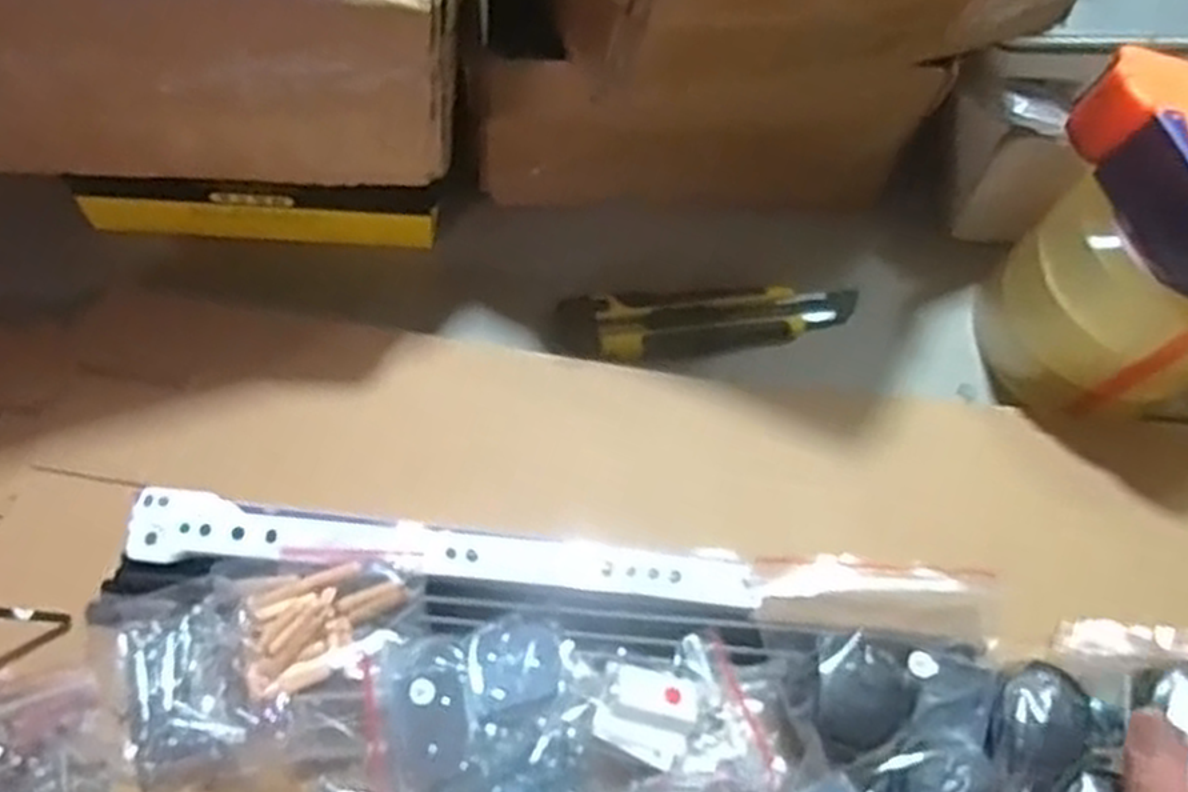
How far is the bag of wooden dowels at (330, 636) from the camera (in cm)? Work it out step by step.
Edge pixels: (242, 604), (418, 604)
Physical size parallel to the image plane ≈ 8.0 cm
Apparent size = 418 - 242 = 176 px
Focal length ≈ 1020 px
Depth = focal length × physical size / apparent size = 1020 × 8.0 / 176 = 46.4 cm
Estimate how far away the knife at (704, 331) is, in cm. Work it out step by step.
Edge pixels: (549, 333), (847, 321)
Physical size parallel to the image plane ≈ 17.2 cm
Apparent size = √((847 - 549)² + (333 - 321)²) = 298 px
Depth = focal length × physical size / apparent size = 1020 × 17.2 / 298 = 58.9 cm
